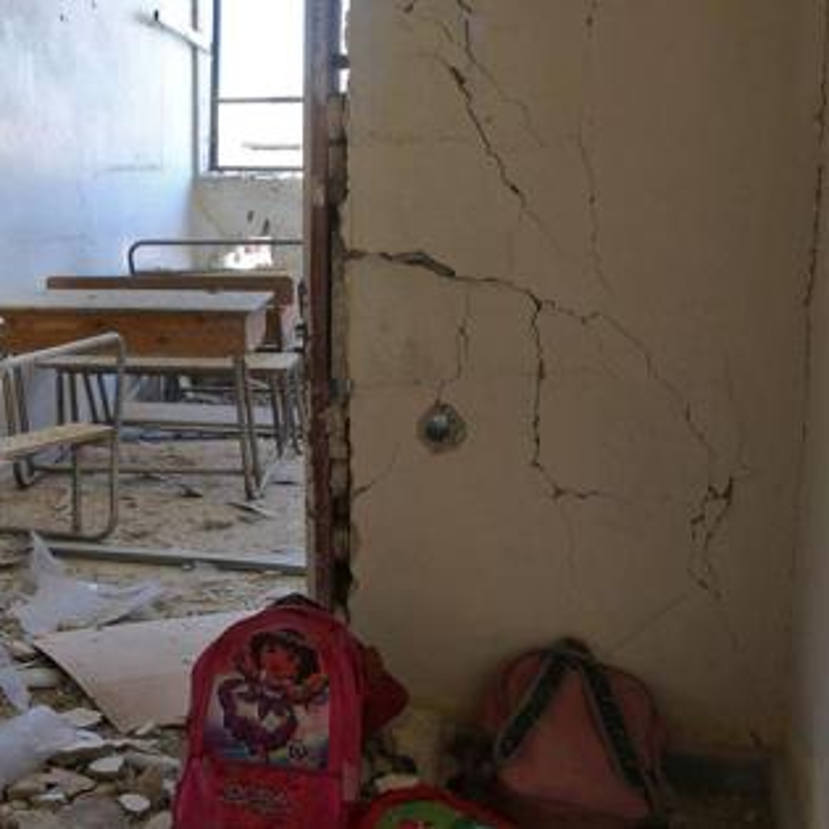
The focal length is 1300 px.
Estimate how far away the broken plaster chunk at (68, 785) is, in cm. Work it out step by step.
Edges: (42, 780), (95, 783)
Physical span ≈ 10.1 cm
Span in pixels = sqrt((95 - 42)^2 + (783 - 780)^2) = 53 px
Depth = focal length * physical span / span in pixels = 1300 * 10.1 / 53 = 247.7 cm
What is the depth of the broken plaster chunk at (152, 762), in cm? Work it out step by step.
Edges: (125, 756), (181, 766)
Physical span ≈ 11.0 cm
Span in pixels = sqrt((181 - 125)^2 + (766 - 756)^2) = 57 px
Depth = focal length * physical span / span in pixels = 1300 * 11.0 / 57 = 250.9 cm
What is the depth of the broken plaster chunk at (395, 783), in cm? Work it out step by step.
Edges: (373, 786), (420, 778)
Physical span ≈ 8.3 cm
Span in pixels = sqrt((420 - 373)^2 + (786 - 778)^2) = 48 px
Depth = focal length * physical span / span in pixels = 1300 * 8.3 / 48 = 224.8 cm
